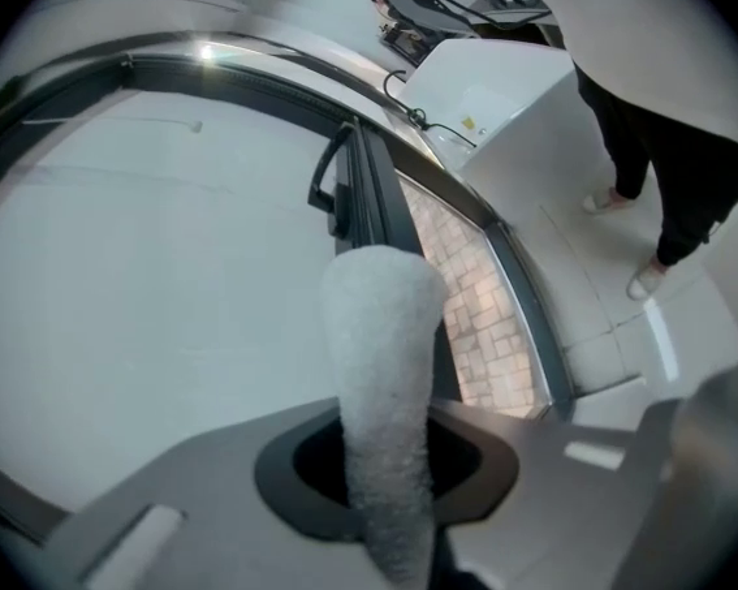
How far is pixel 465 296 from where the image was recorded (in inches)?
43.18

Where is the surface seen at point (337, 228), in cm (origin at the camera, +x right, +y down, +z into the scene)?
(-4.1, -8.8, 25.0)

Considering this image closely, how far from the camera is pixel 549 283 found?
2.217 ft

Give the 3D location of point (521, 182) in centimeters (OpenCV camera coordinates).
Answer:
(62.9, -46.7, 63.0)

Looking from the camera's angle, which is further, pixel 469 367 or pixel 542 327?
pixel 469 367

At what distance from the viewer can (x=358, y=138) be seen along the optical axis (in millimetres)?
399

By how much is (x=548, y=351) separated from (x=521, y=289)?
0.881 feet

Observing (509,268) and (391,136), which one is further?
(509,268)

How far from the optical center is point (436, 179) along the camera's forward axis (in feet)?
2.140

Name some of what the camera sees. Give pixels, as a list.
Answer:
- cloth [382,357]

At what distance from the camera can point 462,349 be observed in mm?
1035

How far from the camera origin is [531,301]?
2.132 feet

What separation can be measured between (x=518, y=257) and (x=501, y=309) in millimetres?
283

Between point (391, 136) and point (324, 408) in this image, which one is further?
point (391, 136)

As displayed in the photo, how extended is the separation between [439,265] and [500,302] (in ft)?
1.684

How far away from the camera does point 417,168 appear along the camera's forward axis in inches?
24.02

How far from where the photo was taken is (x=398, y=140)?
520 millimetres

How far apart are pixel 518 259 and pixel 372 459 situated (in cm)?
96.7
